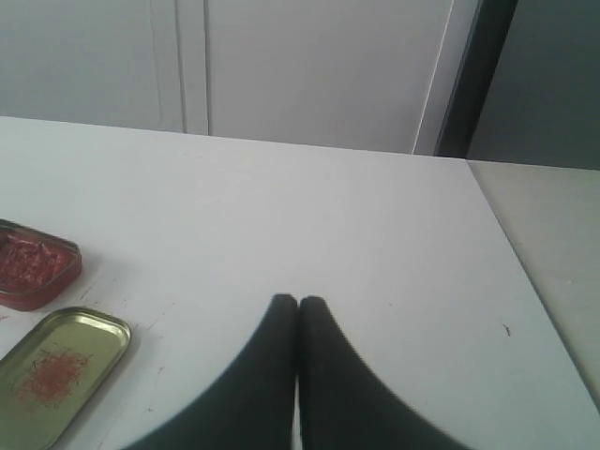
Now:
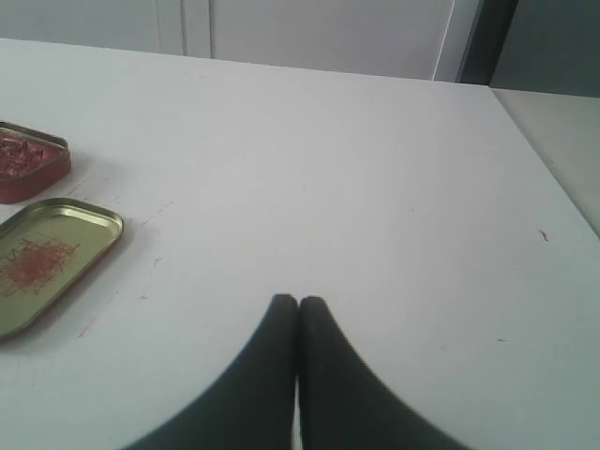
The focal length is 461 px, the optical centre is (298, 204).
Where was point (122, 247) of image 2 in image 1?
[130, 354]
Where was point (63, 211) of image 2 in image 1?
[77, 318]
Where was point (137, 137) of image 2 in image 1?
[141, 230]
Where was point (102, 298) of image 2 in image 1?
[114, 411]
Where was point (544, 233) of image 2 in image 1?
[507, 328]
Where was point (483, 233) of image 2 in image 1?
[452, 329]
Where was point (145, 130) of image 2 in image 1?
[149, 222]
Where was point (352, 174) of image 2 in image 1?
[336, 265]
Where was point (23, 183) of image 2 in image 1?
[41, 292]
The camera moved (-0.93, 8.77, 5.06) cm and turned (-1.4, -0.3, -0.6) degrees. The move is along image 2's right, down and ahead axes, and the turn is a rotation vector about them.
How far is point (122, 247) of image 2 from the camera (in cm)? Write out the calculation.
Same point in image 1: (130, 354)
Lens distortion: small
Without the rotation = (130, 354) rotated by (1.4, 0.3, 0.6) degrees = (132, 340)
Shift in y = 340 - 247 = 93 px
Pixels from centre = 340 - 204 = 136 px
Depth = (focal length * move down - pixels from centre * move ahead) / shift = (461 * 8.77 - 136 * 5.06) / 93 = (4042.97 - 688.16) / 93 = 3354.81 / 93 = 36.1 cm
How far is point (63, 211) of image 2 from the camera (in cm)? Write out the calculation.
Same point in image 1: (77, 318)
Lens distortion: small
Without the rotation = (77, 318) rotated by (1.4, 0.3, 0.6) degrees = (80, 304)
Shift in y = 304 - 211 = 93 px
Pixels from centre = 304 - 204 = 100 px
Depth = (focal length * move down - pixels from centre * move ahead) / shift = (461 * 8.77 - 100 * 5.06) / 93 = (4042.97 - 506) / 93 = 3536.97 / 93 = 38.0 cm
